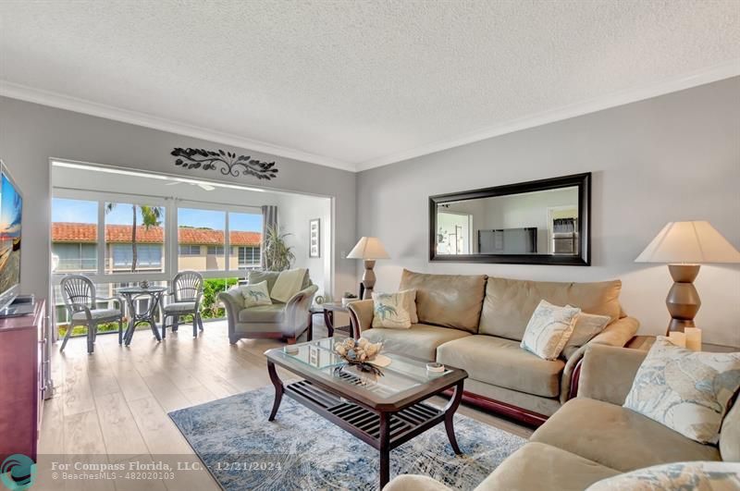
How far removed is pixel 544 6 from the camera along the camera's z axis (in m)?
1.94

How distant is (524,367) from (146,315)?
15.5 feet

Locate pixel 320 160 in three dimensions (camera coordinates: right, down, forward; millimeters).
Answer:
(-718, -1234, 5070)

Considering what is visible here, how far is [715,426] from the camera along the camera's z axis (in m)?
1.38

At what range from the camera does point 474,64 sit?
100 inches

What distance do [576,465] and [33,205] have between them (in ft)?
13.9

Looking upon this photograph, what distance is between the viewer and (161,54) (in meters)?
2.42

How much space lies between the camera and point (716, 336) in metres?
2.56

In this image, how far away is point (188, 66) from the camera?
8.45ft

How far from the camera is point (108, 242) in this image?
5.55 meters

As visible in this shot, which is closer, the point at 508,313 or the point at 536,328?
the point at 536,328

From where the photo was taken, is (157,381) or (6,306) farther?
(157,381)

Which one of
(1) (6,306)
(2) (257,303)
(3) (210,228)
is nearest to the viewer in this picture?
(1) (6,306)

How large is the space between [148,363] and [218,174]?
2233mm

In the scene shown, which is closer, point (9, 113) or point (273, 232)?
point (9, 113)

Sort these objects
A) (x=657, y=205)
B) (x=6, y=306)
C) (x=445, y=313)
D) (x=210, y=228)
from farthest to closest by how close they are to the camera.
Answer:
(x=210, y=228) → (x=445, y=313) → (x=657, y=205) → (x=6, y=306)

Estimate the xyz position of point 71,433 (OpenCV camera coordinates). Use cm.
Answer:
(-198, 124, 232)

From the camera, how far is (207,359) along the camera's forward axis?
12.9 ft

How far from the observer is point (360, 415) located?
210 centimetres

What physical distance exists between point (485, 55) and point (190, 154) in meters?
3.21

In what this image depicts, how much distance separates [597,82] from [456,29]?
4.72 ft

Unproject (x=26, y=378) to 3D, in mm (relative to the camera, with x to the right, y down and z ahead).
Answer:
(-1907, 739, 1940)

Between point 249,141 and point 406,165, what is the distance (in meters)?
2.05
